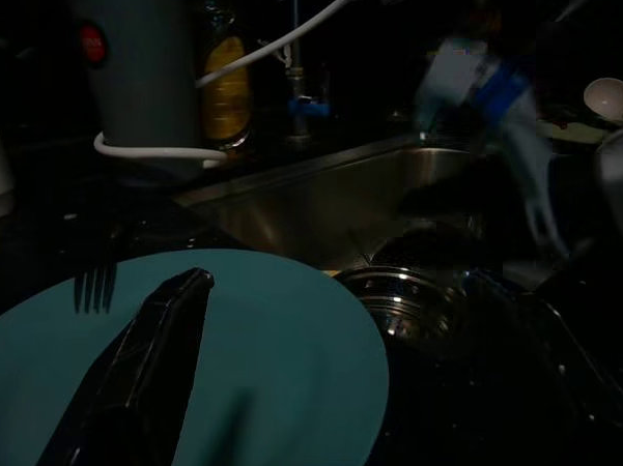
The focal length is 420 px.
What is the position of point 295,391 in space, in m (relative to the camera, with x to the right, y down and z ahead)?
(-0.008, 0.078, 0.208)

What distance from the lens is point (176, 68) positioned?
46.6cm

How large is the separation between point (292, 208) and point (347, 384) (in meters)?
0.437

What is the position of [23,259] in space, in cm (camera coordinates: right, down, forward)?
(-24.4, 2.2, 35.5)

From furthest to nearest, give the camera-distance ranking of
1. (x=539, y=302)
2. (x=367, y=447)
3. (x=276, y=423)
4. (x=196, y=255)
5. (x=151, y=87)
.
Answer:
(x=151, y=87) → (x=196, y=255) → (x=276, y=423) → (x=367, y=447) → (x=539, y=302)

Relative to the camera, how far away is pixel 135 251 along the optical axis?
364mm

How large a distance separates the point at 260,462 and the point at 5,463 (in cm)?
10.7

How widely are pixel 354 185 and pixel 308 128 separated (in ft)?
0.383

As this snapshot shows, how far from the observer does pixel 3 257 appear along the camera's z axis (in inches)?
14.06

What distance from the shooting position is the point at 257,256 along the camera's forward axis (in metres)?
0.303

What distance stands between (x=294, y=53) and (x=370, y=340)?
0.526 m

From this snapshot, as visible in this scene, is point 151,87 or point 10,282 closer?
point 10,282

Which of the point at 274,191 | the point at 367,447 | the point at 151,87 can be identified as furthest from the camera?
the point at 274,191

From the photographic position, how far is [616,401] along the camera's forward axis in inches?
2.60

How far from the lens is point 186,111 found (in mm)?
491

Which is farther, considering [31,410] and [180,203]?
[180,203]

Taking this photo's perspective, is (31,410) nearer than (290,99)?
Yes

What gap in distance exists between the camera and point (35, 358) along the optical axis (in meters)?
0.229

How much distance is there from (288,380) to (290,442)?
0.038m

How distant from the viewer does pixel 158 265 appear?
303 millimetres

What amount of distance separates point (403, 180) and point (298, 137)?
210 mm

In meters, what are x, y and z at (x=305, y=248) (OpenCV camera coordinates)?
(-0.010, 0.022, 0.646)

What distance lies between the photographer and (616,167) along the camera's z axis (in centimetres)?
22.9
